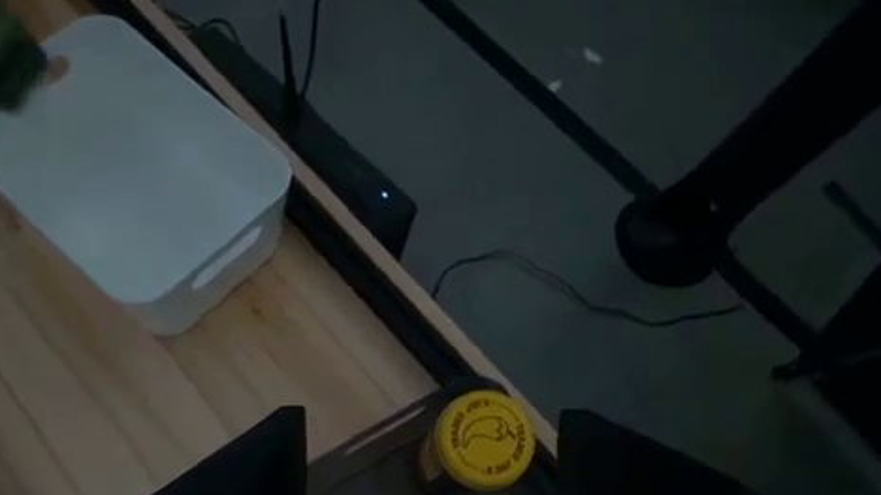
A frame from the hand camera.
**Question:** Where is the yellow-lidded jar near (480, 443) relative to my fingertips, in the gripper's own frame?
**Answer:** You'd move 3.8 centimetres to the right, 10.7 centimetres down and 17.1 centimetres forward.

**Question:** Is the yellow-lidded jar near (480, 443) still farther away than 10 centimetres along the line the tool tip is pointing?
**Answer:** yes

